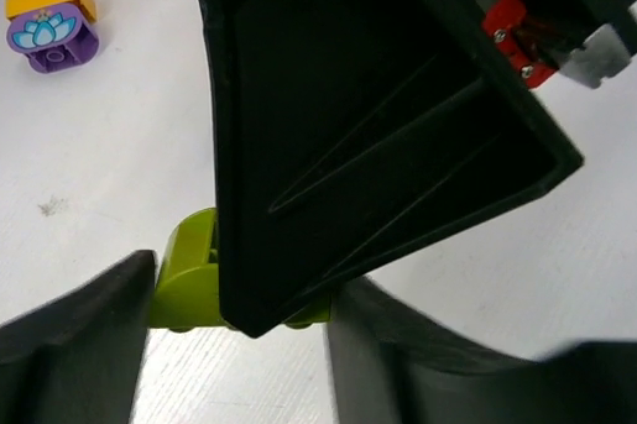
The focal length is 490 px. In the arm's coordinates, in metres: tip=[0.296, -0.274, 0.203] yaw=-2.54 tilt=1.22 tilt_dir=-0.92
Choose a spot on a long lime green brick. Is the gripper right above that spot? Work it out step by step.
Long lime green brick: pixel (186, 304)
Where the gripper would land: (236, 262)
Offset right in the picture ≈ -0.008 m
Offset up in the picture ≈ -0.017 m
Picture right, in the arm's axes = (cos(yaw), sin(yaw)) = (cos(-2.54), sin(-2.54)) = (-0.824, -0.566)
Picture up, in the arm's axes = (-sin(yaw), cos(yaw)) = (0.566, -0.824)
Move = offset right × picture right + offset up × picture up = -0.008 × (-0.824, -0.566) + (-0.017) × (0.566, -0.824) = (-0.003, 0.019) m
Target = tip + move = (0.296, -0.274) + (-0.003, 0.019) = (0.293, -0.255) m
Length of the move = √((-0.003)² + 0.019²) = 0.019 m
Lined up (within 0.02 m)? 0.019 < 0.02, so yes
